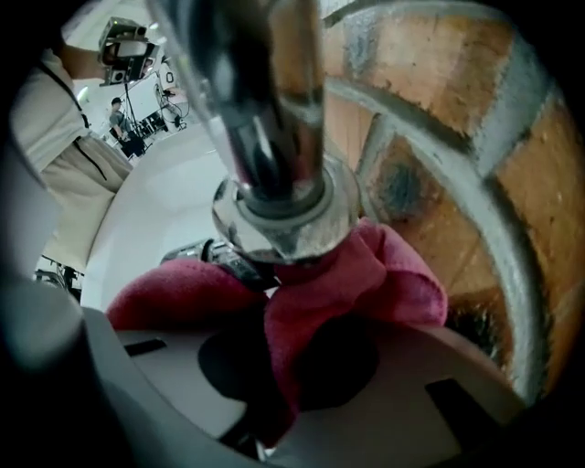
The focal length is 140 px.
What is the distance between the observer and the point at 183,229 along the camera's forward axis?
16.37 inches

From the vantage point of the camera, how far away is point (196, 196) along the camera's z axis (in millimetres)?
408

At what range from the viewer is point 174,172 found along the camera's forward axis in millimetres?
397

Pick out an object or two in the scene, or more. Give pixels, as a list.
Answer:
- pink-red cloth [366,282]
